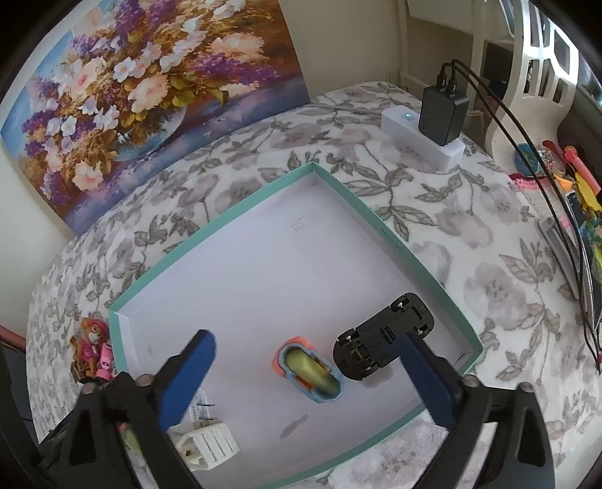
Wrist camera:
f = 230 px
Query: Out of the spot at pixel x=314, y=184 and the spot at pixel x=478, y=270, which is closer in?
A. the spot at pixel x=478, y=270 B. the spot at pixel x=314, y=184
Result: A.
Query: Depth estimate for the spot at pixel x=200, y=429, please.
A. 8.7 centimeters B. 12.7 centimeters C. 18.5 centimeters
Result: B.
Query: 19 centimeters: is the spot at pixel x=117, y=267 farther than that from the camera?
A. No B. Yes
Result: B.
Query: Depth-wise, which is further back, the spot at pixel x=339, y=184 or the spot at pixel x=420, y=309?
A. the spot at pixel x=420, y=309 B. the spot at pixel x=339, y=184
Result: B.
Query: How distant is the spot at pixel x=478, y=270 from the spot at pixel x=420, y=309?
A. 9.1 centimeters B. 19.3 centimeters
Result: A.
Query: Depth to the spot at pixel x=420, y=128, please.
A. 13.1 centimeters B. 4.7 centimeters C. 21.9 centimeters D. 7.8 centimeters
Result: C.
